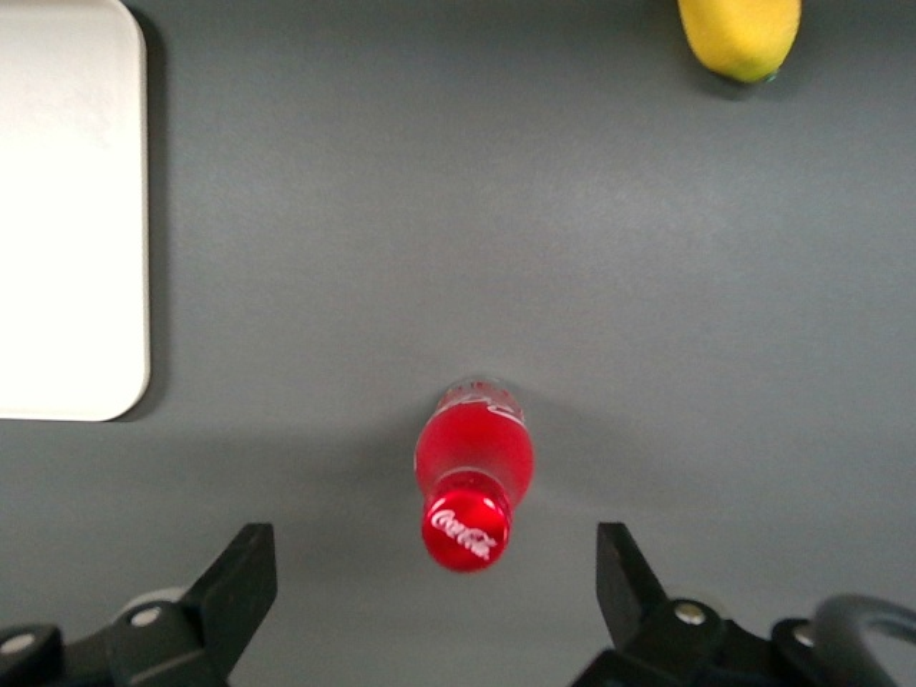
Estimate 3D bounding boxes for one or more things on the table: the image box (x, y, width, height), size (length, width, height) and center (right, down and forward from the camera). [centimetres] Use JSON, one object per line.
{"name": "red coca-cola bottle", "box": [415, 378, 119, 194], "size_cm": [4.8, 4.2, 17.4], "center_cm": [0.7, 4.5, 25.8]}

